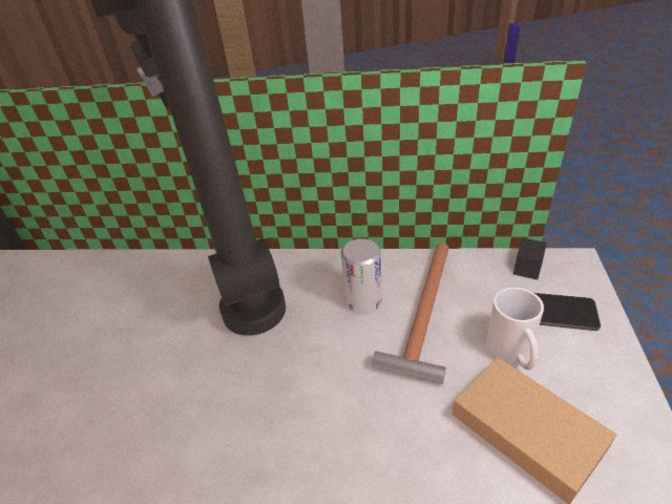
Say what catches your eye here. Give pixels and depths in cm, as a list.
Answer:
- mug (513, 332): 71.8 cm
- box (533, 427): 65.2 cm
- can (361, 275): 80.9 cm
- block (529, 258): 88.1 cm

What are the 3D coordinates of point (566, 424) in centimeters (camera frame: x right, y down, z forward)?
(30.0, 22.5, 65.2)

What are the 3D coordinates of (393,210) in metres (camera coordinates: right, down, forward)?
(0.150, -0.109, 1.306)

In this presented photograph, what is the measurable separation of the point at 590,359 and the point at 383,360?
31.7 centimetres

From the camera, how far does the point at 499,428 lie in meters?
0.654

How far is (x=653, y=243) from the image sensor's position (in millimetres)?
1916

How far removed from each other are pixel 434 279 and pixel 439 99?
443mm

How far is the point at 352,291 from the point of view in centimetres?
84.0

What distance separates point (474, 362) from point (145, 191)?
97.9 cm

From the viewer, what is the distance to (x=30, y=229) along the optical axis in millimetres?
1461

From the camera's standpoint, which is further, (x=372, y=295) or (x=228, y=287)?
(x=372, y=295)

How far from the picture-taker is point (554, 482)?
0.611 meters

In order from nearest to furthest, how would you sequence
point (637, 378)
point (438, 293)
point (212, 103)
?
point (212, 103) → point (637, 378) → point (438, 293)

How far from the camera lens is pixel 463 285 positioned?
2.978 feet

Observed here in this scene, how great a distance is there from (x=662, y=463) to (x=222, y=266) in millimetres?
663

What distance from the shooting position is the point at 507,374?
0.716 metres

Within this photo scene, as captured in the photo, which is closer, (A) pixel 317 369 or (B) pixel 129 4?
(B) pixel 129 4

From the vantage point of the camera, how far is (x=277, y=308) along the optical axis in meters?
0.852
